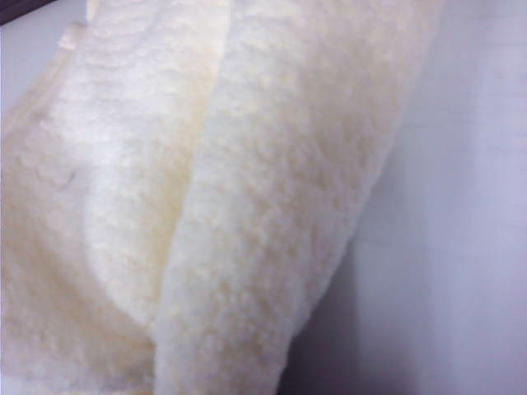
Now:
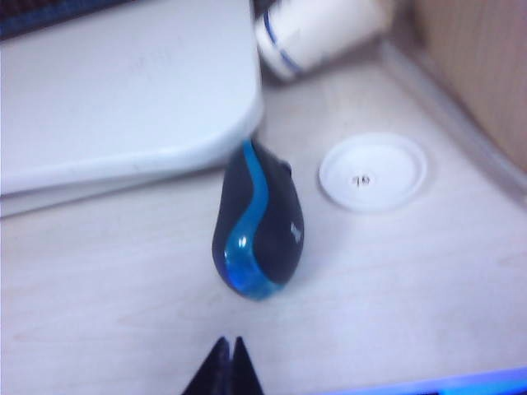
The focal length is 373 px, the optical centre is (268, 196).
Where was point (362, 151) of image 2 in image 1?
out of view
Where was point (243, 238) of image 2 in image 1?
out of view
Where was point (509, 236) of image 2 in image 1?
out of view
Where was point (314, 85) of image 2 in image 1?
out of view
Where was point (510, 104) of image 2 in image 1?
out of view
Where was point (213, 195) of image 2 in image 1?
out of view
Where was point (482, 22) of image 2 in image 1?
out of view
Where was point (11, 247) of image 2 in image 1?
out of view
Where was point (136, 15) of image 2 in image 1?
out of view
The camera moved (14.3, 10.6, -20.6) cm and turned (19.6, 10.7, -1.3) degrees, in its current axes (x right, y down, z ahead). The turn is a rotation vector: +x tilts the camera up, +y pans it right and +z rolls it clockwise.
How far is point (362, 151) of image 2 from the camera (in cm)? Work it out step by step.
Match in image 1: out of view, so can't triangulate
Depth ≈ 25.7 cm
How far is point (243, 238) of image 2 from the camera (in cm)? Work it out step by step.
Match in image 1: out of view, so can't triangulate
Depth ≈ 17.9 cm
